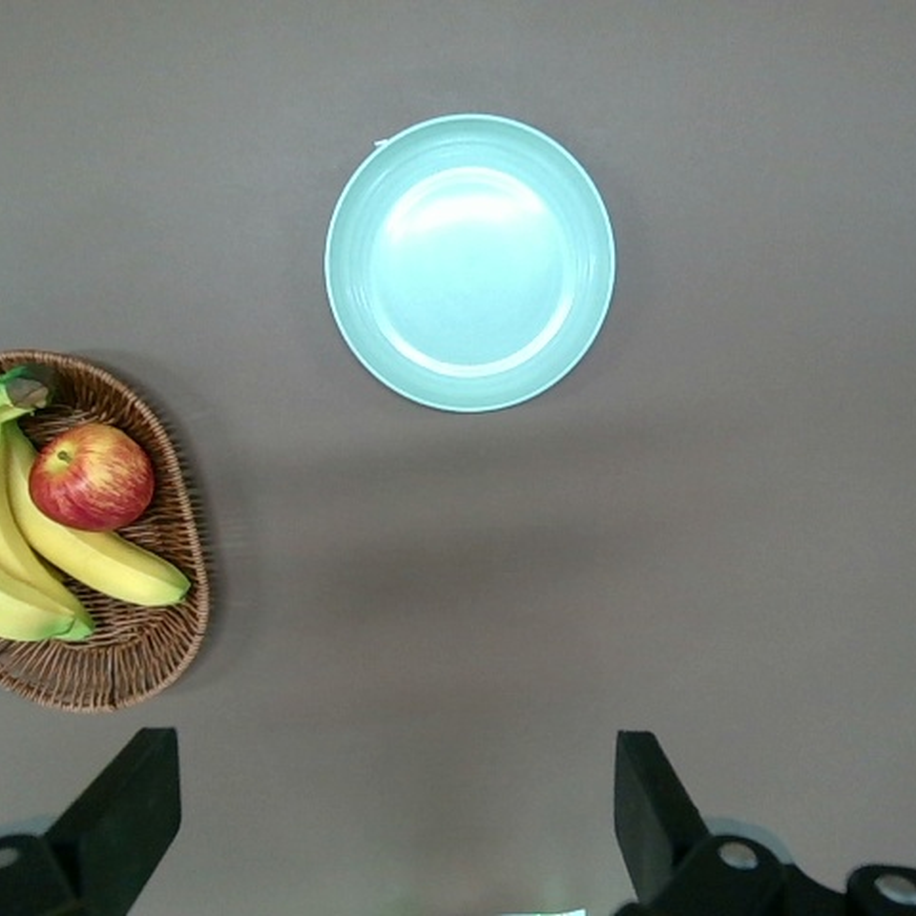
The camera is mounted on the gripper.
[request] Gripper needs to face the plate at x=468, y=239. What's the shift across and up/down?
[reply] Right by 2.5 cm; up by 18.9 cm
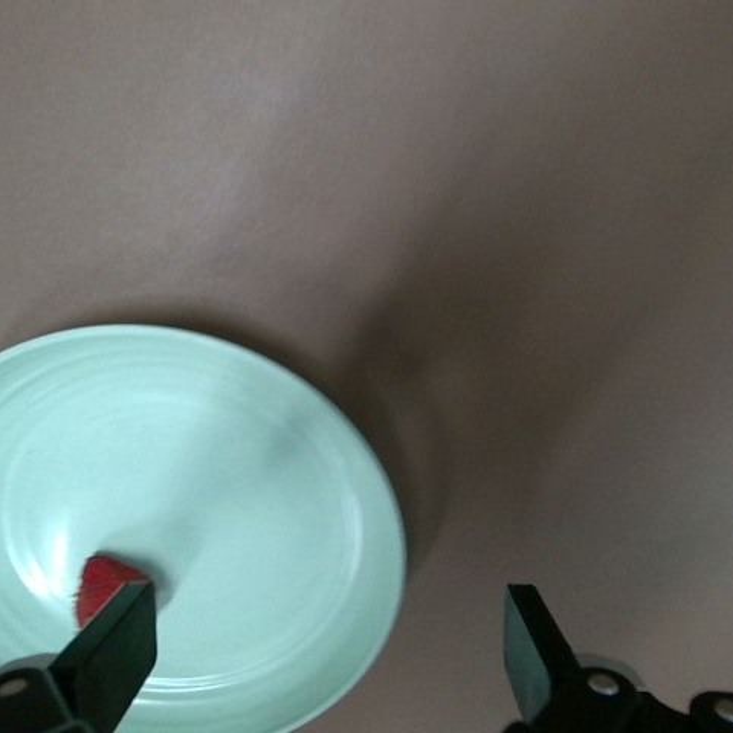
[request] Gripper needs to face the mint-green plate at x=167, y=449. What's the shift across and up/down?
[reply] Left by 7.1 cm; up by 2.5 cm
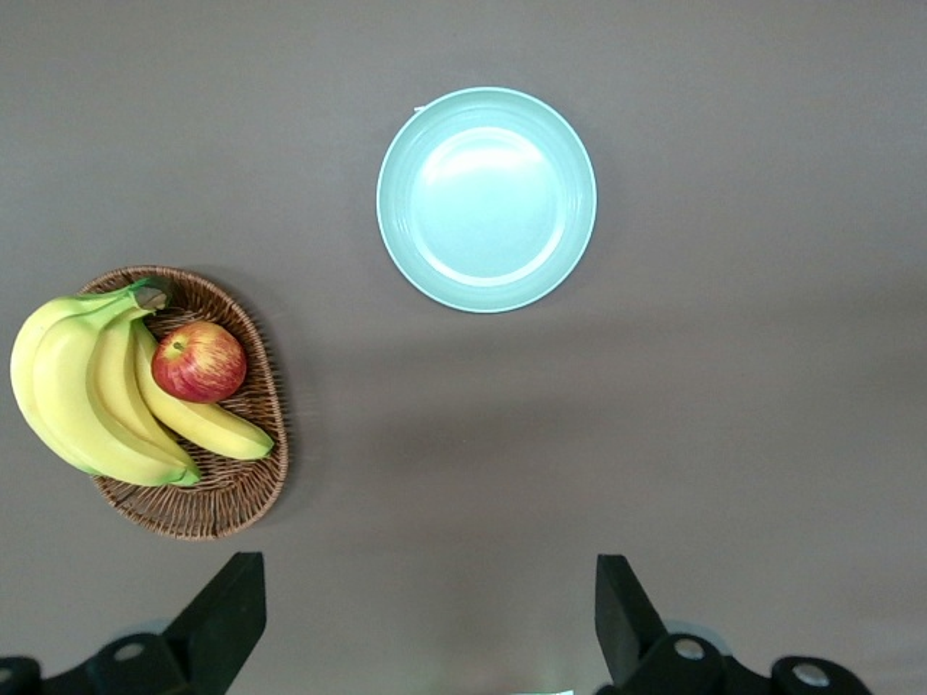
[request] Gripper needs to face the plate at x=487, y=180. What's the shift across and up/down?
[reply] Right by 2.8 cm; up by 19.1 cm
